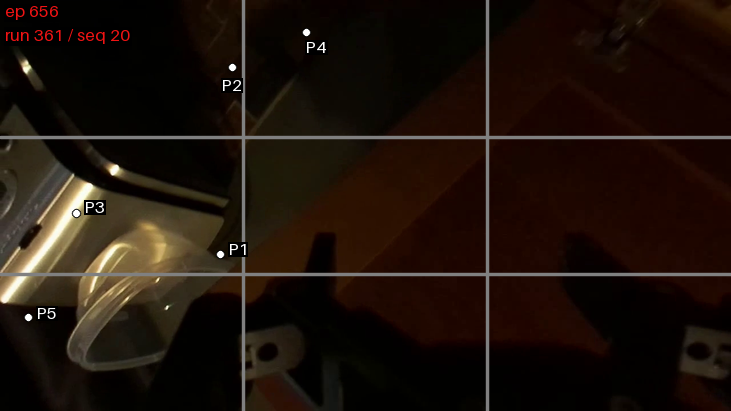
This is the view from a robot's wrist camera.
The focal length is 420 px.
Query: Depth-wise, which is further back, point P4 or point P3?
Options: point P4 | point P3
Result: point P4
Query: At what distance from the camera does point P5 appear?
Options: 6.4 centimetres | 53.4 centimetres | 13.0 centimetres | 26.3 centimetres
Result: 53.4 centimetres
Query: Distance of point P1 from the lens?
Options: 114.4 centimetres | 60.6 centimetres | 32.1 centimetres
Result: 60.6 centimetres
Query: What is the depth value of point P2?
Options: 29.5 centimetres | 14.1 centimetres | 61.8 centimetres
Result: 61.8 centimetres
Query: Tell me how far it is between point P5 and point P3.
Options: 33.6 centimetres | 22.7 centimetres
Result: 22.7 centimetres
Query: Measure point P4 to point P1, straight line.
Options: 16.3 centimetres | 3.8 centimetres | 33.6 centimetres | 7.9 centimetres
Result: 33.6 centimetres
